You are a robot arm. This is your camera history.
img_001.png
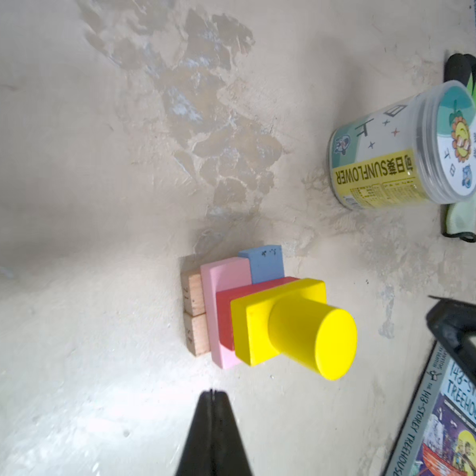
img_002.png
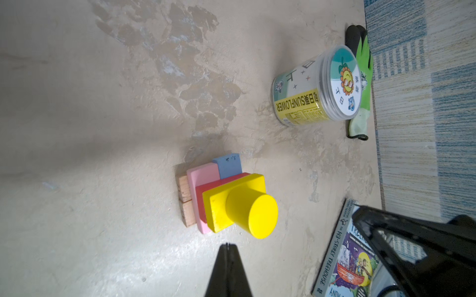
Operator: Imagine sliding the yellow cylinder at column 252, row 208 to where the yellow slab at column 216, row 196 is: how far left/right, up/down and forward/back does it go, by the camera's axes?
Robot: Left by 2.7 centimetres, up by 0.2 centimetres, forward by 1.9 centimetres.
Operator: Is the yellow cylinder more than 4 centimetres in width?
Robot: No.
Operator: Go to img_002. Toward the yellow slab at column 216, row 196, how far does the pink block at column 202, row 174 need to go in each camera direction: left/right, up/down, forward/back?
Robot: Right by 1.5 centimetres, down by 1.2 centimetres, back by 2.7 centimetres.
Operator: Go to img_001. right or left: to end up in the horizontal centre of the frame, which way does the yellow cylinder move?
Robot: Left.
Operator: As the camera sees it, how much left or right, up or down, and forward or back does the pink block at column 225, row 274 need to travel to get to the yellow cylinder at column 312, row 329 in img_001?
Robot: Right by 3.7 centimetres, down by 1.6 centimetres, back by 4.6 centimetres.
